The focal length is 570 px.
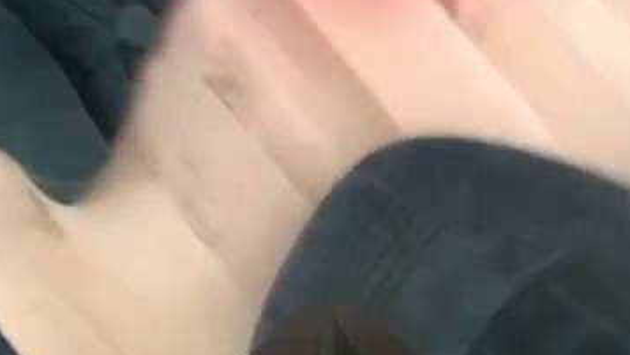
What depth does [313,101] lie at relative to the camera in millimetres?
246

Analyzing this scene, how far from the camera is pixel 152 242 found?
25.1 centimetres

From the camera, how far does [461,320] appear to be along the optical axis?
0.204 metres

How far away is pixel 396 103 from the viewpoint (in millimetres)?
243

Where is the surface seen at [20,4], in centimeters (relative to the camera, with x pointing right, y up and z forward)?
(-12.6, 7.4, 24.2)

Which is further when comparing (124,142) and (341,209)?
(124,142)

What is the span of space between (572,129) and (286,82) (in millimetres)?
116

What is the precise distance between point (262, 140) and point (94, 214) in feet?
0.276

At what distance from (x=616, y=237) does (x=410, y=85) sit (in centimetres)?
9.7

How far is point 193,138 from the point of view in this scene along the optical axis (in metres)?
0.250

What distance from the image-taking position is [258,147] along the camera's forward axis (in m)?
0.247

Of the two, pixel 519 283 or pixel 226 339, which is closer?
pixel 519 283

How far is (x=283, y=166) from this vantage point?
246mm

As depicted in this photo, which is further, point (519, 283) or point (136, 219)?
point (136, 219)

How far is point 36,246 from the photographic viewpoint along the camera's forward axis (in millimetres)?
255

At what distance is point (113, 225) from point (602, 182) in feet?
0.670

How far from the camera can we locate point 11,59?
0.724 feet

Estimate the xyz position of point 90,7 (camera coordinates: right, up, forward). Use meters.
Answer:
(-0.097, 0.073, 0.247)

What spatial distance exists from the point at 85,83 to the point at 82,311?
10.3cm

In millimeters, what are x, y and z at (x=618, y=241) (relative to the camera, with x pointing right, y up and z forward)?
(110, -24, 216)

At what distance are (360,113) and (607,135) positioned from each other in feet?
0.318
